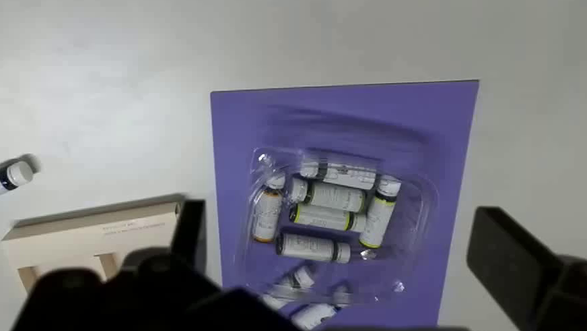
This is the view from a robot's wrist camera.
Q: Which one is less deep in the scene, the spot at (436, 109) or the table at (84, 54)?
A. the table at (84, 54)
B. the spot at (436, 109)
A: A
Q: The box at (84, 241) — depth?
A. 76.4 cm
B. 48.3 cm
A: B
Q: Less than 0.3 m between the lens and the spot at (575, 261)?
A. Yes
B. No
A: A
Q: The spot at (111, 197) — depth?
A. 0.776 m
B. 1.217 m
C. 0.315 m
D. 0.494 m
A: D
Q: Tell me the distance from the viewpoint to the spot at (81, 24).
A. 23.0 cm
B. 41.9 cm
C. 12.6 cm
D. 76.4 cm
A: B
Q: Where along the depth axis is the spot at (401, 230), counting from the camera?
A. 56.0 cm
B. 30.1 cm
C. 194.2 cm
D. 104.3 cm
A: A
